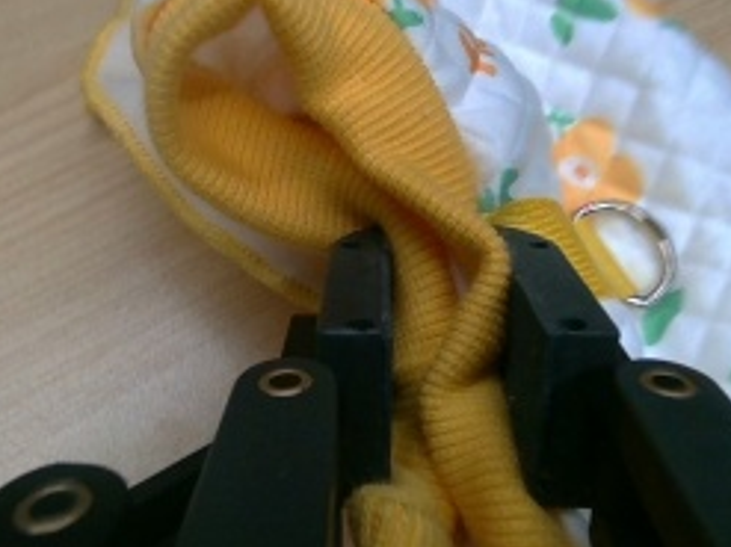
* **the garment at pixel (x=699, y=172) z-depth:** 4.9 inches
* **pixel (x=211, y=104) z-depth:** 3.7 inches
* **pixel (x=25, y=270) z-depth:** 5.6 inches
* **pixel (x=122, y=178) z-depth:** 6.1 inches
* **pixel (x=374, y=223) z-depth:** 4.0 inches
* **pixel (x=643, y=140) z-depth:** 5.2 inches
